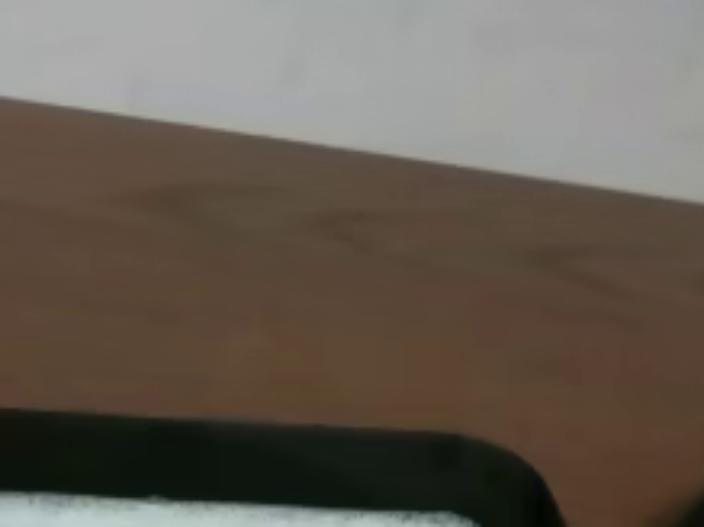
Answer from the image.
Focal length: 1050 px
Prompt: Where along the depth axis is the surface at (602, 175), counting from the camera?
a: 138.1 centimeters b: 63.7 centimeters c: 29.4 centimeters
Response: b: 63.7 centimeters

Prompt: Where along the depth axis is the surface at (487, 422), counting from the camera?
a: 8.8 centimeters b: 41.4 centimeters c: 19.1 centimeters
Response: b: 41.4 centimeters

Prompt: Where along the depth axis is the surface at (400, 448), counting from the camera?
a: 32.6 centimeters b: 82.7 centimeters c: 51.9 centimeters
Response: a: 32.6 centimeters

Prompt: Where along the depth axis is the surface at (429, 11), counting from the camera?
a: 58.3 centimeters b: 37.6 centimeters c: 15.6 centimeters d: 24.2 centimeters
Response: a: 58.3 centimeters

Prompt: Where along the depth axis is the surface at (53, 184), counting from the camera?
a: 51.4 centimeters b: 35.8 centimeters c: 73.7 centimeters
Response: a: 51.4 centimeters

Prompt: Where along the depth axis is the surface at (487, 236), counting from the camera?
a: 28.6 centimeters b: 55.6 centimeters
Response: b: 55.6 centimeters

Prompt: Checking: how far is the surface at (532, 14) from my camera right now?
a: 110.4 centimeters b: 58.8 centimeters
Response: b: 58.8 centimeters

